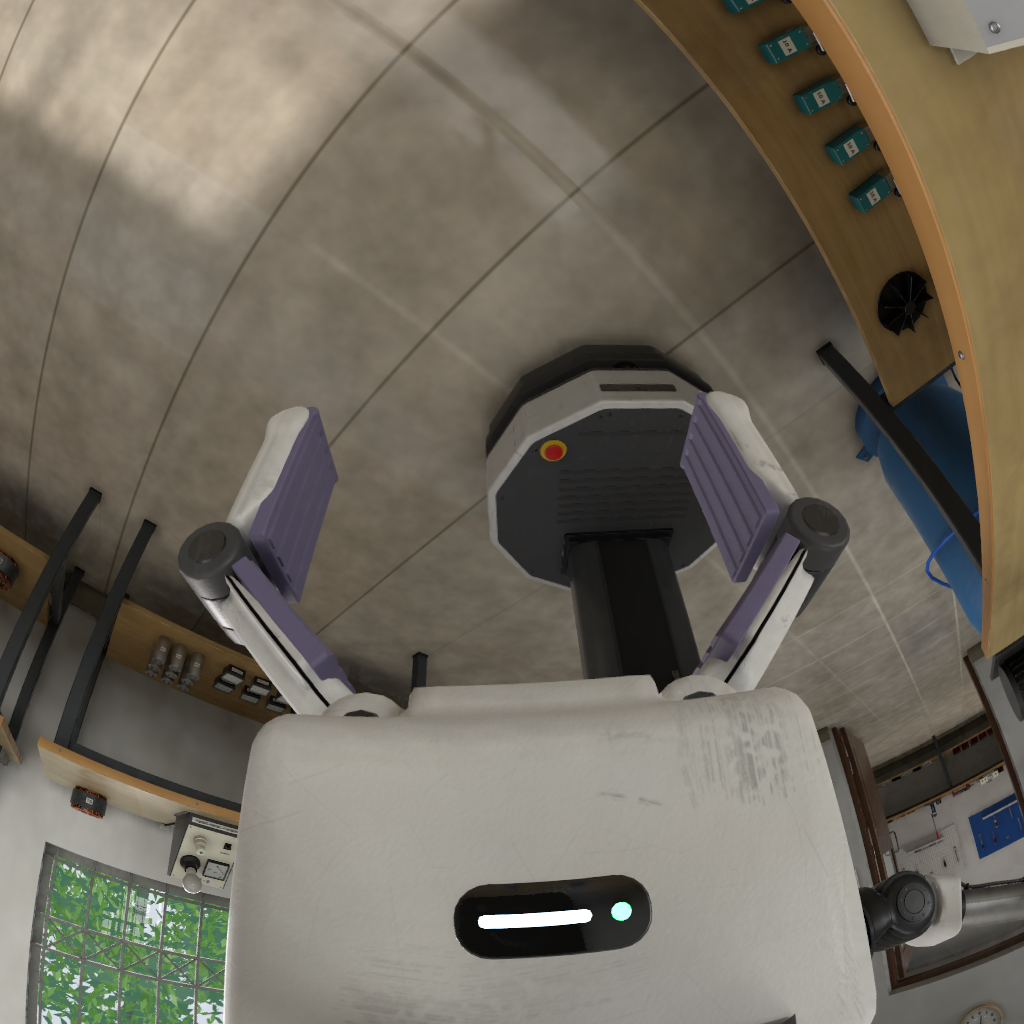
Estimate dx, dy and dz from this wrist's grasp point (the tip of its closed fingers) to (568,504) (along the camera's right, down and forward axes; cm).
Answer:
(11.2, 0.6, 89.1)

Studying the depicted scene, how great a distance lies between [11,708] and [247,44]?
2.033 meters

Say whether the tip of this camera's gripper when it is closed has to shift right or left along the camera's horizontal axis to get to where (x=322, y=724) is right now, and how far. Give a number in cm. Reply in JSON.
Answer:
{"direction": "left", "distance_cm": 2.1}

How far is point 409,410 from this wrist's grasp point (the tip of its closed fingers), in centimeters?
106.3

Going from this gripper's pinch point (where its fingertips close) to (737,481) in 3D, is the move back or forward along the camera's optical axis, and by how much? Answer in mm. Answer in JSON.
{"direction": "back", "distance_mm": 28}

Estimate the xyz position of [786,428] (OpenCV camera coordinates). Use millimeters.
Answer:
(714, -217, 1224)

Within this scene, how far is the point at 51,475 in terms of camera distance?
119.2 cm

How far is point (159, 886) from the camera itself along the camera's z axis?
126.2 cm

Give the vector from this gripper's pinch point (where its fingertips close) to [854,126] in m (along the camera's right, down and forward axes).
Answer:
(0.479, -0.517, 0.343)

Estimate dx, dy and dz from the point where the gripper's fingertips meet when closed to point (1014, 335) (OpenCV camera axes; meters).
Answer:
(0.299, -0.084, 0.061)

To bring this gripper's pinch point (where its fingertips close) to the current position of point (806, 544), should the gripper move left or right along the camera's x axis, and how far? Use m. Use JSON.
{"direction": "right", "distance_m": 0.058}

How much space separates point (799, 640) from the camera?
2.079 metres

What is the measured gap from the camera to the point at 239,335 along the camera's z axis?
38.42 inches

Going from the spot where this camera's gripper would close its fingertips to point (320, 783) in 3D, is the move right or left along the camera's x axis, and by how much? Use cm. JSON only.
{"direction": "left", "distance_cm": 2.0}

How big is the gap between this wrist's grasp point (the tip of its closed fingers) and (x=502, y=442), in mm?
883

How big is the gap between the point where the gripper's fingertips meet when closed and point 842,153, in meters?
0.747

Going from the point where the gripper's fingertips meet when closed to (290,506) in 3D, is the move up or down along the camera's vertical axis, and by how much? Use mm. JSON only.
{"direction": "down", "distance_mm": 20}

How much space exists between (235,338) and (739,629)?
1.170 meters

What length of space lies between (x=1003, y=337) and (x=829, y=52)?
0.630 ft

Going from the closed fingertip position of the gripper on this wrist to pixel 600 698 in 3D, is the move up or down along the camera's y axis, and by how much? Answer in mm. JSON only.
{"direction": "down", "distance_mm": 44}
